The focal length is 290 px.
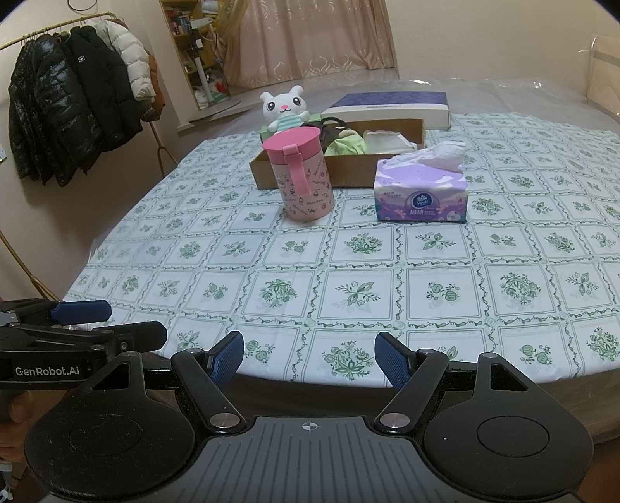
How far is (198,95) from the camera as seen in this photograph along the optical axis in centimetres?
178.9

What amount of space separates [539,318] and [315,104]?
1160mm

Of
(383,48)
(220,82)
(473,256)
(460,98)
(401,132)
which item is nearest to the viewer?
(473,256)

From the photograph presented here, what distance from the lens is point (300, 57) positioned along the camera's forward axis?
184.8cm

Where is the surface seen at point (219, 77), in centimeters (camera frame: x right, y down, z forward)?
(-76.1, -159.9, 197.4)

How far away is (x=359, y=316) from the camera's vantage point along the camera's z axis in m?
0.32

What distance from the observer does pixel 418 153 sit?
397mm

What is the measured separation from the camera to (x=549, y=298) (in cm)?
25.1

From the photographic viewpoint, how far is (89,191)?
119.4cm

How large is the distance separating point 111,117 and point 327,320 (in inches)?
47.57

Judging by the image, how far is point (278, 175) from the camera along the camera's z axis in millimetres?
435

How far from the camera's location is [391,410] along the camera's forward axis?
6.6cm

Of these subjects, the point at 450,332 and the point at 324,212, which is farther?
the point at 324,212

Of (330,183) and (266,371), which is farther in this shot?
(330,183)

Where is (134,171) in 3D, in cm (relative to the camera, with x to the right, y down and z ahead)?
(-107.3, -58.5, 146.6)

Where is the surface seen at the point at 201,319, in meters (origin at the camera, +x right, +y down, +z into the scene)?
(-0.145, 0.071, 0.367)

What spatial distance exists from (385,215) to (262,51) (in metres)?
2.28

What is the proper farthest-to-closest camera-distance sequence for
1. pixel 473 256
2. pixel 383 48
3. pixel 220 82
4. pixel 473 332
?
pixel 220 82 > pixel 383 48 > pixel 473 256 > pixel 473 332

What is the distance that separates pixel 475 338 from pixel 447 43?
60.85 inches

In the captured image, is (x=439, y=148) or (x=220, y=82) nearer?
(x=439, y=148)

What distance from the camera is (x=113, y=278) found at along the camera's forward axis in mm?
489

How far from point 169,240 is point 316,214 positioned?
300 mm

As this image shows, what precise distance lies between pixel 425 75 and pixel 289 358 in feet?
5.14
